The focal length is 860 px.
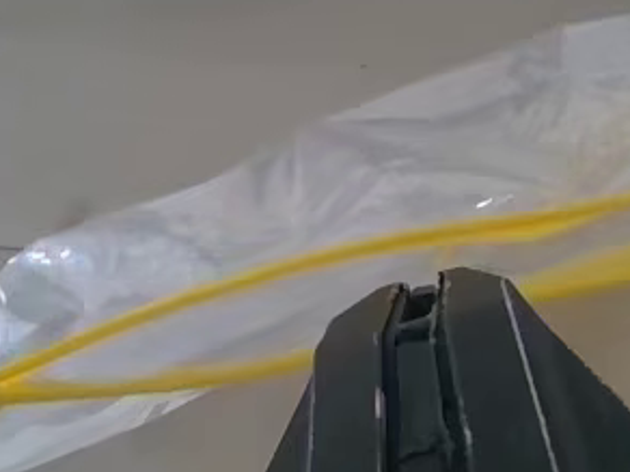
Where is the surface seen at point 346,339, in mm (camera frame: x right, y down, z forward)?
(3, 10, 81)

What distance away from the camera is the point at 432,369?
7.4cm

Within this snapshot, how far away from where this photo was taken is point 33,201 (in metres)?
0.314

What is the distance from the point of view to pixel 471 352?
0.072 m

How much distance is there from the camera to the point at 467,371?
7.0 centimetres

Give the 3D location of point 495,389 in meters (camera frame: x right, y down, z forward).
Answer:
(0.015, 0.012, 0.068)

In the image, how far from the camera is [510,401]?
6.6cm

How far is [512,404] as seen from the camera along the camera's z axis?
66mm

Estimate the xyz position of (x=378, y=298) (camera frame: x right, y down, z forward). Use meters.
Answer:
(0.007, 0.007, 0.091)

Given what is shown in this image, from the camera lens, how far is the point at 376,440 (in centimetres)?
6.7

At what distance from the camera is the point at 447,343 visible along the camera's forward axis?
0.074 metres

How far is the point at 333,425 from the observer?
70 millimetres
